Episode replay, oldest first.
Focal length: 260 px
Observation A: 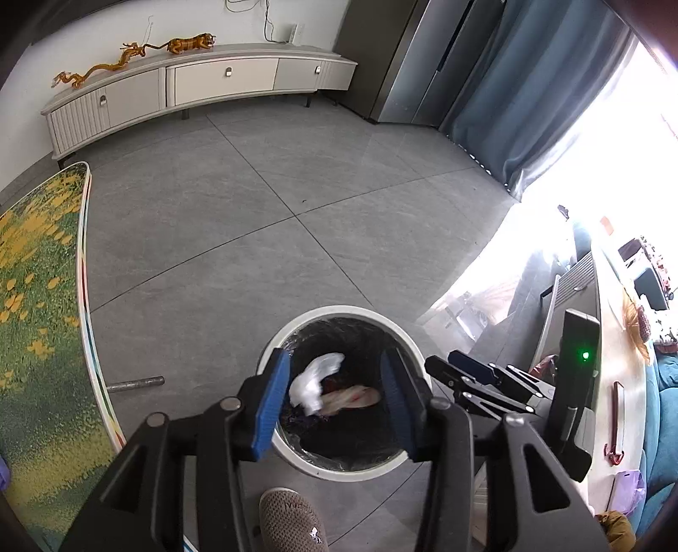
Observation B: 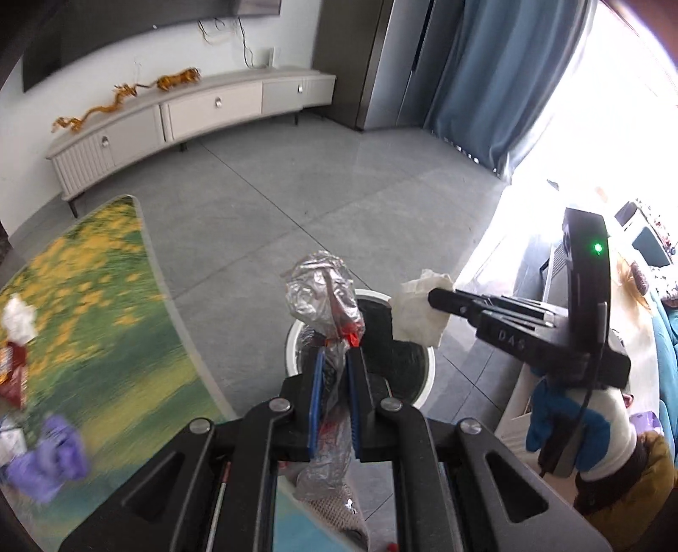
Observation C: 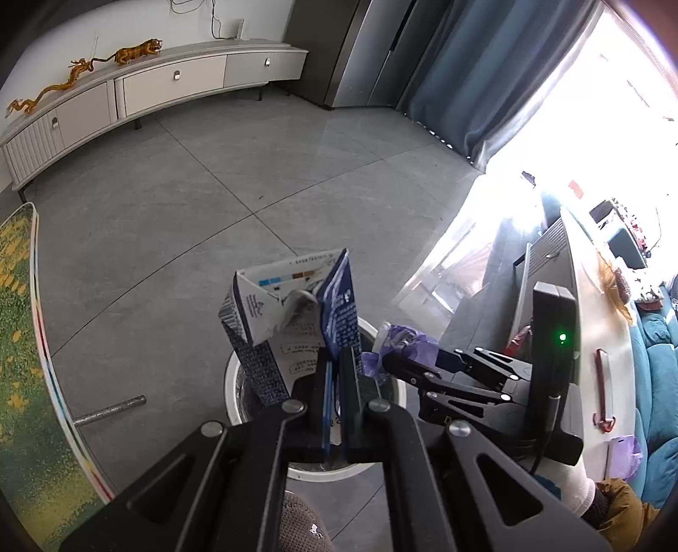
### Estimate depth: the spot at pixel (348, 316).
about 13.0 cm

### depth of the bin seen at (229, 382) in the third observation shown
about 28.9 cm

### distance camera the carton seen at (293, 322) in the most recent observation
about 13.2 cm

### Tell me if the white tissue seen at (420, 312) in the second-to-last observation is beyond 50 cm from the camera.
no

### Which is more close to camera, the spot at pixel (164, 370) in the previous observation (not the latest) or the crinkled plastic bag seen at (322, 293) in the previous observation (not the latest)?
the crinkled plastic bag seen at (322, 293) in the previous observation (not the latest)

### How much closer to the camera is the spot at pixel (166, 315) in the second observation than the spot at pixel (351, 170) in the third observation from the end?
90.1 cm

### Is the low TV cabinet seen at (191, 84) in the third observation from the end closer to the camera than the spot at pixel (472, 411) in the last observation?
no

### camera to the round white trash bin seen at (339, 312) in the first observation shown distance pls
about 37.8 cm

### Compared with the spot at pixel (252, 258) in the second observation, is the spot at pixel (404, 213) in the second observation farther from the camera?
yes

